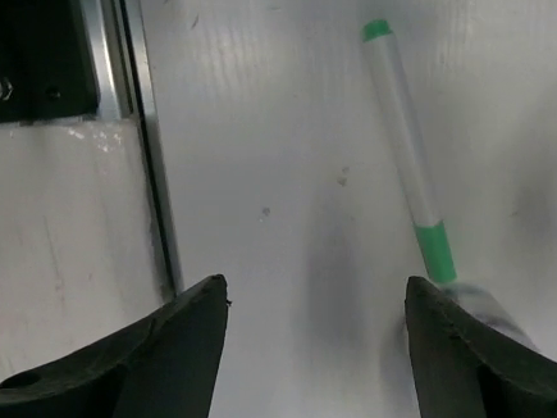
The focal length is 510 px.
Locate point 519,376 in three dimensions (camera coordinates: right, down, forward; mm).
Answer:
(36, 25, 71)

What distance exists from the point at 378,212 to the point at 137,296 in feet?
0.42

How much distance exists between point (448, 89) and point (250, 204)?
0.350 ft

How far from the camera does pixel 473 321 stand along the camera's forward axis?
0.329ft

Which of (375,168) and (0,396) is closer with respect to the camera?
(0,396)

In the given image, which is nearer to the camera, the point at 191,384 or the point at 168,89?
the point at 191,384

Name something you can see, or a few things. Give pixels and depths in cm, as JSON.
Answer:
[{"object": "green marker", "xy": [409, 175], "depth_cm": 23.2}]

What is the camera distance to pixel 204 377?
0.12 m

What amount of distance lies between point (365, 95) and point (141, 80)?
0.10m

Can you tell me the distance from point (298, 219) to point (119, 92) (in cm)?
10.0

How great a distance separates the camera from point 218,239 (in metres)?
0.25

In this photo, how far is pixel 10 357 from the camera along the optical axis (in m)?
0.27

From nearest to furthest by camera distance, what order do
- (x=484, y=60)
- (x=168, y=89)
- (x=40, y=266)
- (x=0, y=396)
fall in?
(x=0, y=396) < (x=484, y=60) < (x=168, y=89) < (x=40, y=266)

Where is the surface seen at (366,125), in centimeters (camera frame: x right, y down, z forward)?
(4.1, -3.8, 23.0)

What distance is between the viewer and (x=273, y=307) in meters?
0.26

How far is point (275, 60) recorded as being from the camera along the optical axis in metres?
0.23

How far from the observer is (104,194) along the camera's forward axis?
0.812 ft

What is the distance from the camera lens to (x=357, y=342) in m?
0.26
